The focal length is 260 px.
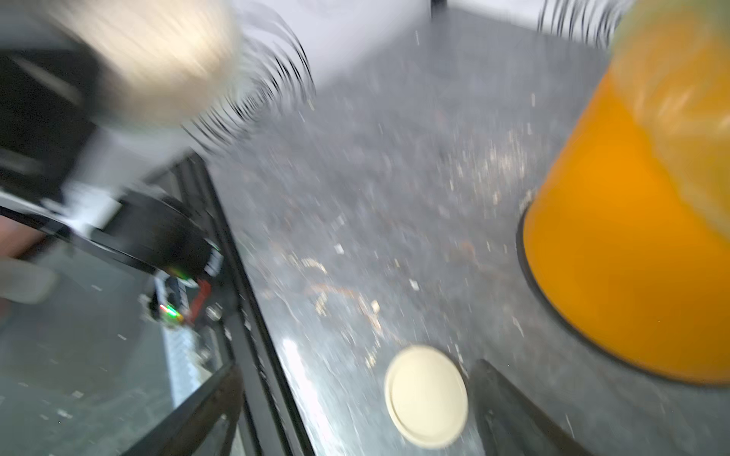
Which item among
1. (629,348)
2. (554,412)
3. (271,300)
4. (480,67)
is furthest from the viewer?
(480,67)

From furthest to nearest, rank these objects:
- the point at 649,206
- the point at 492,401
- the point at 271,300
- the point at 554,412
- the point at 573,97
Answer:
the point at 573,97 > the point at 271,300 > the point at 554,412 > the point at 649,206 > the point at 492,401

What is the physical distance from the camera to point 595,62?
0.437 meters

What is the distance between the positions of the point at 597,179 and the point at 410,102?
1.259 ft

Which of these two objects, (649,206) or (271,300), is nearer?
(649,206)

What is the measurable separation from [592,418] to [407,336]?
0.573 feet

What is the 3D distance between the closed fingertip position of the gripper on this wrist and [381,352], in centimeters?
22.2

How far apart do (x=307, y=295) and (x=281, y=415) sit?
130mm

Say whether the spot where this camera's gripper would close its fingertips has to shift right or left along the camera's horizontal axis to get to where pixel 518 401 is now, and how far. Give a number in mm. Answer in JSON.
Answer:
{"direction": "right", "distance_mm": 45}

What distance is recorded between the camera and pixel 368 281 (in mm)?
343

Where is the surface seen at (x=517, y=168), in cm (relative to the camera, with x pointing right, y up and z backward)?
(23.5, 8.0, -37.3)

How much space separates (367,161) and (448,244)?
200 millimetres

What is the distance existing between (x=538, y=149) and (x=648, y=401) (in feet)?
0.971

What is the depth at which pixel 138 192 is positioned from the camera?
0.300 metres

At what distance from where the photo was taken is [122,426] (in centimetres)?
32.2

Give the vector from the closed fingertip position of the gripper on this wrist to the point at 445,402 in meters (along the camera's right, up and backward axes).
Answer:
(0.085, -0.110, -0.154)

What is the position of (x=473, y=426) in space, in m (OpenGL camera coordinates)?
(0.114, -0.183, -0.249)

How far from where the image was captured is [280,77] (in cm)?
60.1

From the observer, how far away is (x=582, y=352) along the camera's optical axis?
0.835 feet

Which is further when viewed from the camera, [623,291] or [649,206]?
[623,291]

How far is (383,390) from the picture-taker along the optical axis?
280 millimetres

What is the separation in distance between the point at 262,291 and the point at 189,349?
11.8 centimetres

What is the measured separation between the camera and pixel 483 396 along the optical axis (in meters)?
0.086

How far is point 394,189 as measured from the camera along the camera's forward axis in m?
0.407

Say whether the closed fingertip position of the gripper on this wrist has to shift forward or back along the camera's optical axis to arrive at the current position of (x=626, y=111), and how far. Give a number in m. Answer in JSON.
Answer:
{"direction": "forward", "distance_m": 0.052}

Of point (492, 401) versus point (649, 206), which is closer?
point (492, 401)

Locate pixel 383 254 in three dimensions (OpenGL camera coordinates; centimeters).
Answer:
(3.6, -3.7, -35.6)
